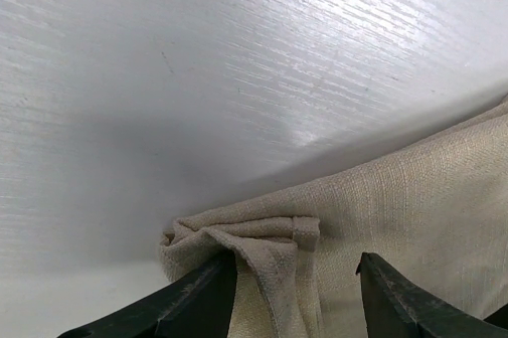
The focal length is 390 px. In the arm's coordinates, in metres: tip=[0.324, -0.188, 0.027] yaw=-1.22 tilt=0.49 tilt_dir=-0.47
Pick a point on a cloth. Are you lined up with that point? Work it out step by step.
Cloth: at (463, 208)
Where the gripper would land: (293, 252)
Error right in the image ≈ 0.087 m
Error up in the image ≈ -0.002 m
Image right, in the arm's axes = (cos(yaw), sin(yaw)) = (cos(-1.22), sin(-1.22)) = (0.344, -0.939)
Image up, in the arm's axes = (-sin(yaw), cos(yaw)) = (0.939, 0.344)
Move = error right × image right + error up × image up = 0.087 × (0.344, -0.939) + (-0.002) × (0.939, 0.344) = (0.028, -0.082) m
New position = tip + move = (0.324, -0.188) + (0.028, -0.082) = (0.352, -0.270) m
Length of the move = √(0.028² + (-0.082)²) = 0.087 m
Lined up (within 0.02 m)? 0.087 ≥ 0.02, so no
